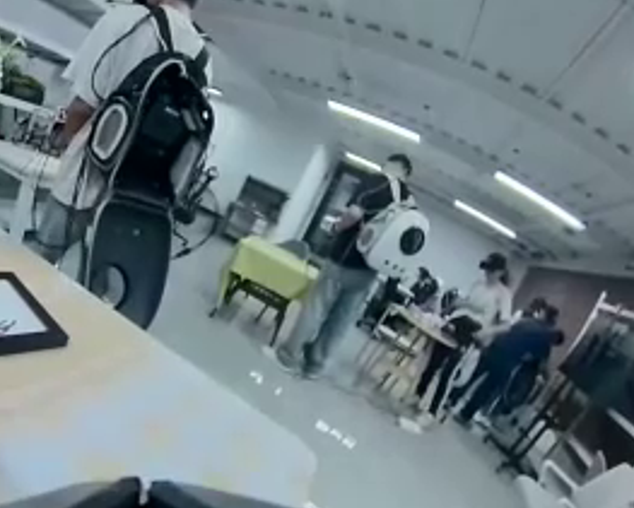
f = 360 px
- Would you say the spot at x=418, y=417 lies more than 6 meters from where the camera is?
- no
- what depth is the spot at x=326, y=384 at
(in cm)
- approx. 281.1 centimeters
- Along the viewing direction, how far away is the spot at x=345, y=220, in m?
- approx. 2.375 meters
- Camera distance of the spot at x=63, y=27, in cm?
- approx. 212.9 centimeters
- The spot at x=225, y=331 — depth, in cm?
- approx. 270.6 centimeters
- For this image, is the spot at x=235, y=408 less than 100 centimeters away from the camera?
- yes
